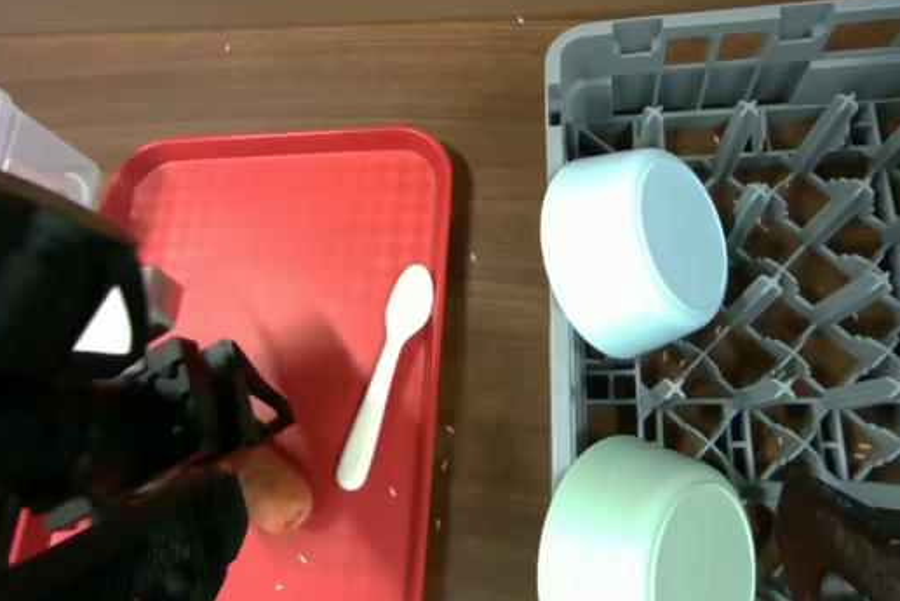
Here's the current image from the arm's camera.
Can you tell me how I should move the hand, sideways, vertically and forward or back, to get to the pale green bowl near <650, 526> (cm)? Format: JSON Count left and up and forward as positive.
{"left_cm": -6.0, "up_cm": -11.6, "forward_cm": 10.0}

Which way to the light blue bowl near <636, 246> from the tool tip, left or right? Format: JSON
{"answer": "right"}

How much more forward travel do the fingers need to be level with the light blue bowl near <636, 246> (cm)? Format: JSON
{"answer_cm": 18.1}

